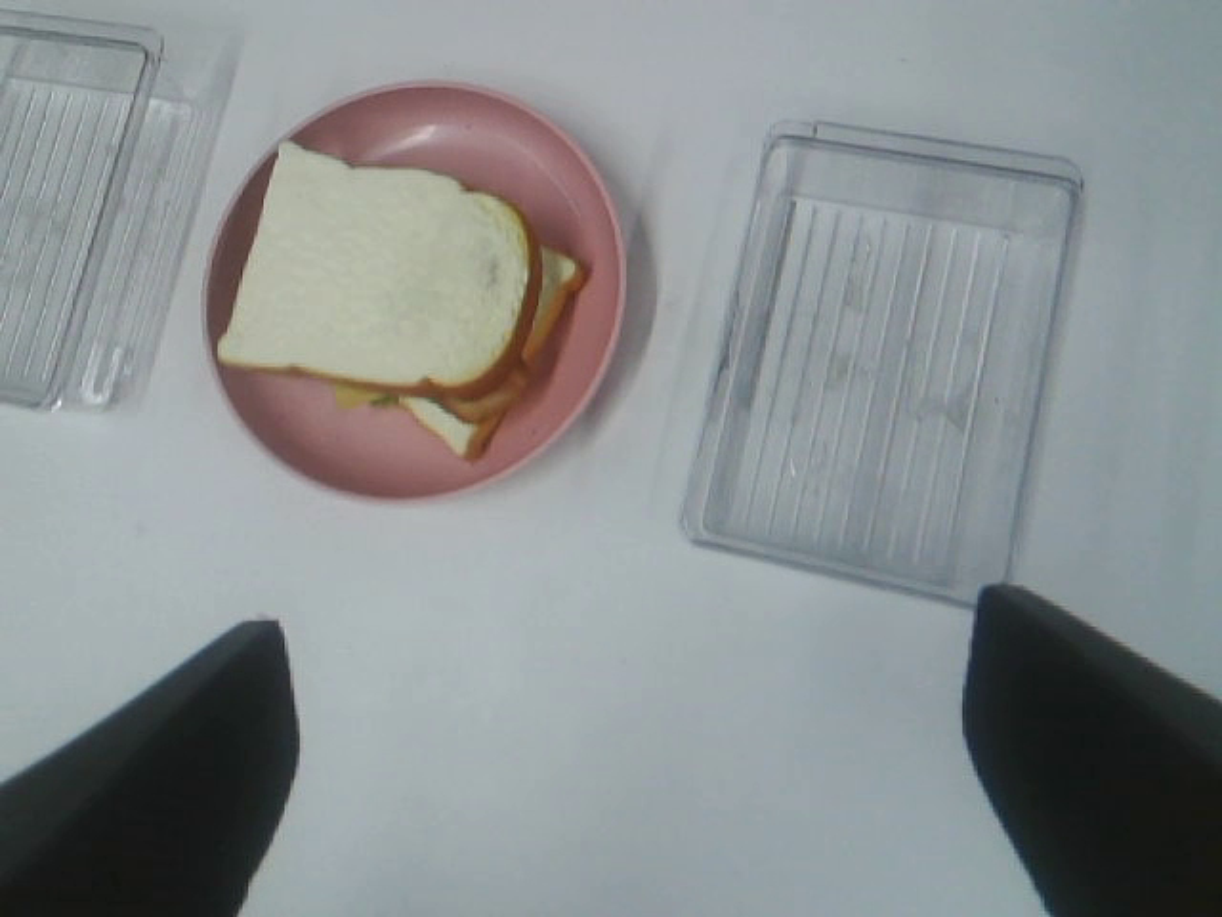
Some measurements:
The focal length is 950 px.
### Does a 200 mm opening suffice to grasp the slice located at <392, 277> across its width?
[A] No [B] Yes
B

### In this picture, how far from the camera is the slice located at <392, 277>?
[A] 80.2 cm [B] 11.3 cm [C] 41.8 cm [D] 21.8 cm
C

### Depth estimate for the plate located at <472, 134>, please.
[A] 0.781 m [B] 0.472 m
B

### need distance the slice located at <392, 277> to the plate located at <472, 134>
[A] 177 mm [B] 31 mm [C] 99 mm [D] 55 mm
C

